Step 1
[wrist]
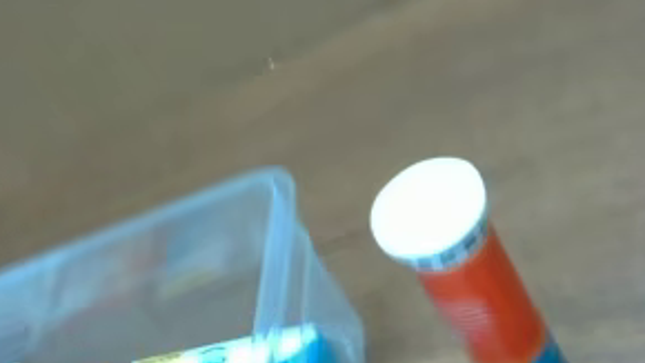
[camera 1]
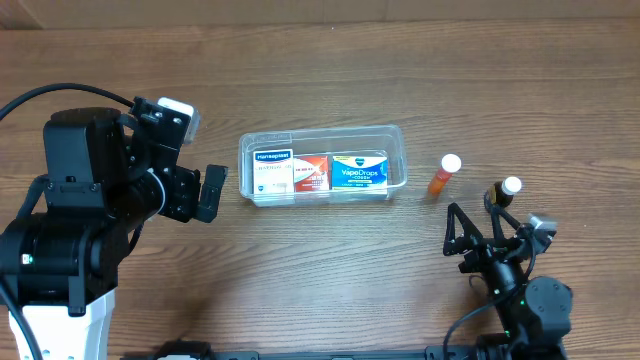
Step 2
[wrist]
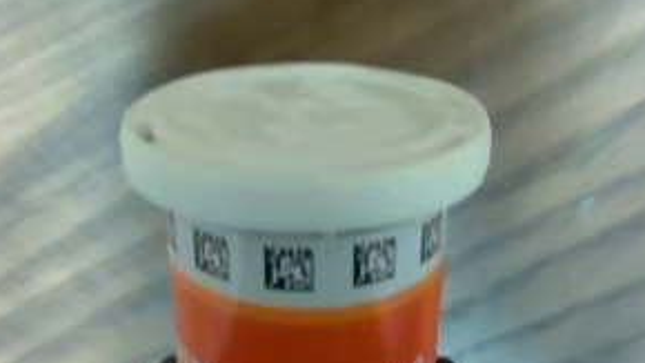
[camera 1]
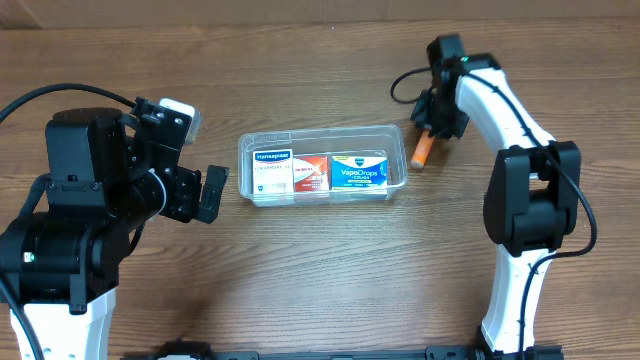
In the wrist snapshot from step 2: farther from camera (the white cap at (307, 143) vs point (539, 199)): point (539, 199)
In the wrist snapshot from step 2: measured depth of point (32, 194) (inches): 5.2
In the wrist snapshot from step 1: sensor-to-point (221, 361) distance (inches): 14.1
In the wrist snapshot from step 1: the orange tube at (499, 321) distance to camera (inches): 8.6
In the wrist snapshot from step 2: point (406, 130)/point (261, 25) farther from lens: point (261, 25)
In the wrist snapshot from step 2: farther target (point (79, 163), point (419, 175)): point (79, 163)
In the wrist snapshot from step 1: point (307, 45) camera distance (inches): 25.0
